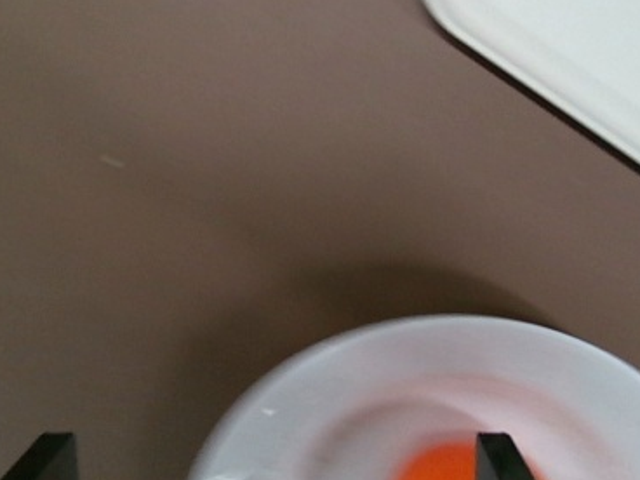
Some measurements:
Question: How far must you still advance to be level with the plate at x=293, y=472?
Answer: approximately 4.9 in

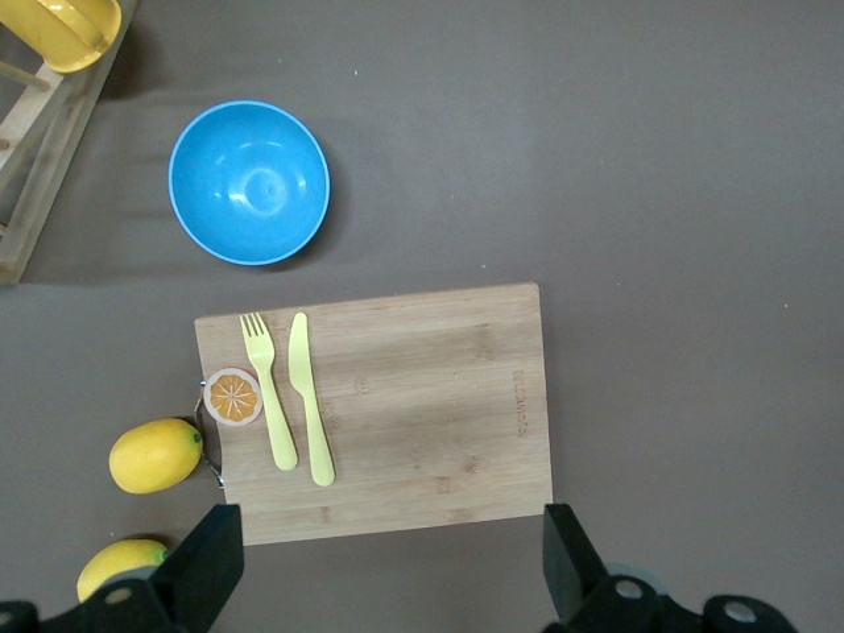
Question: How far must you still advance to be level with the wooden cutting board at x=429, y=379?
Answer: approximately 13.0 in

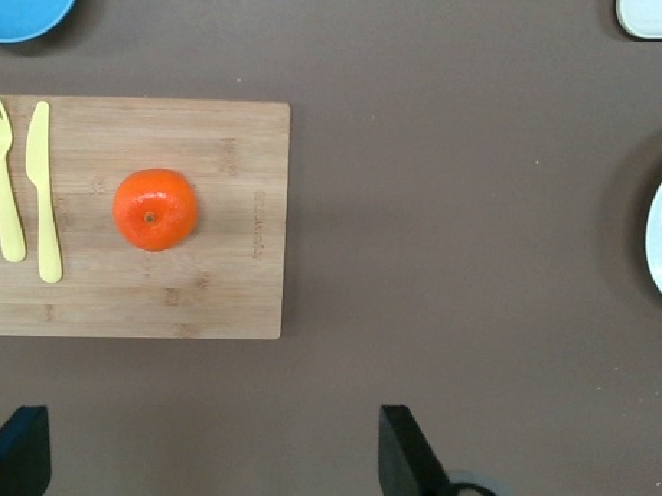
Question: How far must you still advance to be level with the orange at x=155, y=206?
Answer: approximately 12.5 in

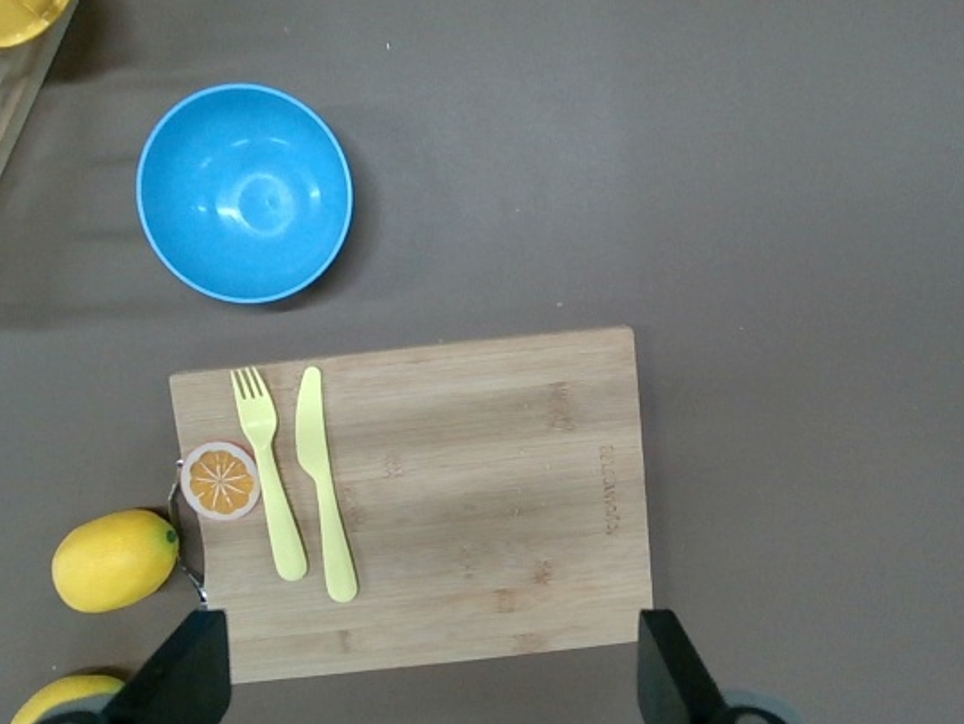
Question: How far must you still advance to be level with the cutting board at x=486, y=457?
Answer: approximately 13.1 in

